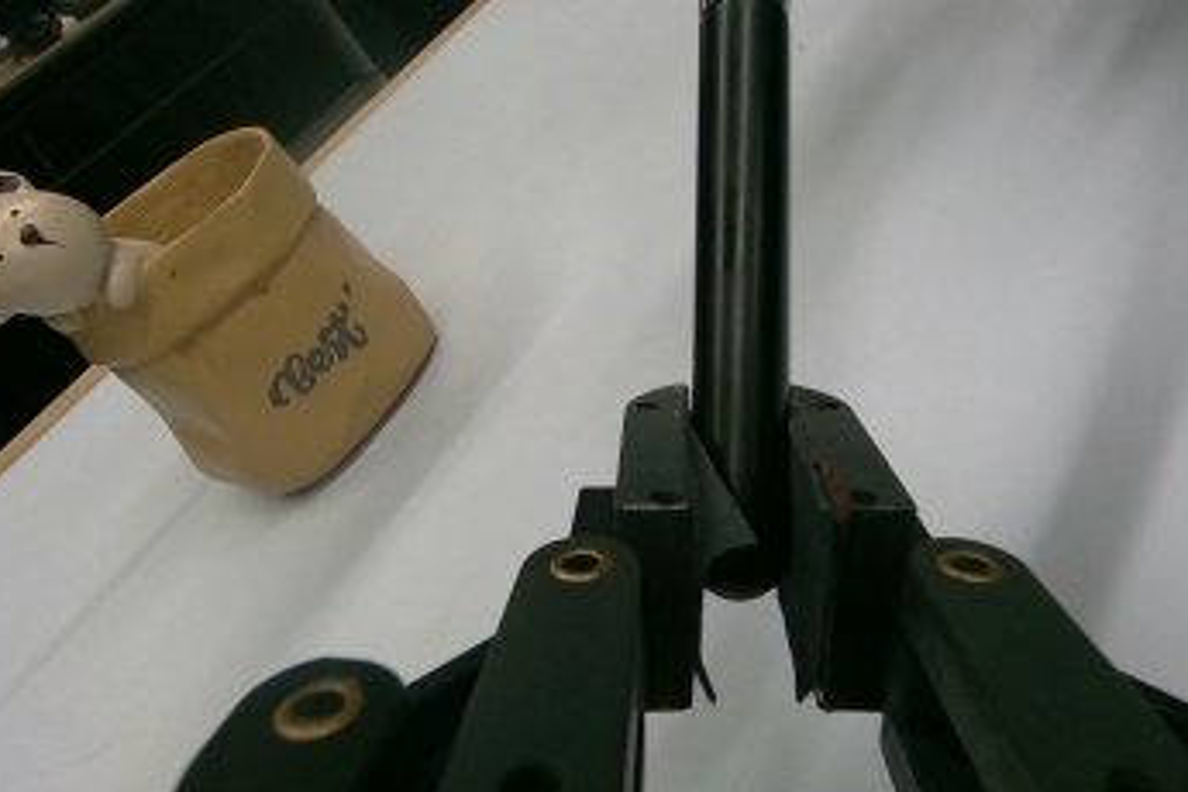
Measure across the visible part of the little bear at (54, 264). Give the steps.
True size: about 2.8 cm
Endpoints: (42, 318), (71, 197)
Size in the image = sqrt((71 - 42)^2 + (318 - 197)^2) = 124 px
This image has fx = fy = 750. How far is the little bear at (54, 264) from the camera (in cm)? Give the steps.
Distance = focal length * true size / size in the image = 750 * 2.8 / 124 = 16.9 cm
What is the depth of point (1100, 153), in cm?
18.0
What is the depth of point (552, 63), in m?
0.363
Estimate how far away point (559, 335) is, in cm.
22.4
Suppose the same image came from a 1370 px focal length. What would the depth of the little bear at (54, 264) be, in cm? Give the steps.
Distance = focal length * true size / size in the image = 1370 * 2.8 / 124 = 30.9 cm
